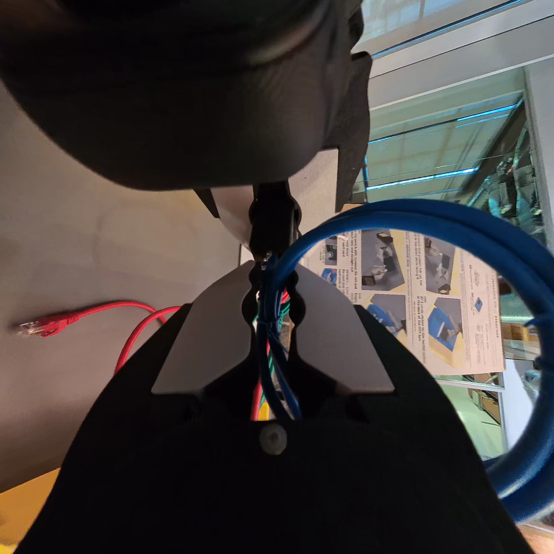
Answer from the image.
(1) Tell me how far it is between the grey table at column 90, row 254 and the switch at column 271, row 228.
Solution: Approx. 22 cm
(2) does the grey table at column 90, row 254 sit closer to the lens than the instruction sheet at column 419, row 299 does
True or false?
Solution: True
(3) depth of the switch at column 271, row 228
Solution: Approx. 14 cm
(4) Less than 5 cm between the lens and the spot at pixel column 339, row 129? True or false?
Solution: False
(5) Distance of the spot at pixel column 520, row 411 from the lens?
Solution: Approx. 288 cm
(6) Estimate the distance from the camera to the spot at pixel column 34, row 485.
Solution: Approx. 19 cm
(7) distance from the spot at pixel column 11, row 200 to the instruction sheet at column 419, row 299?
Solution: Approx. 55 cm
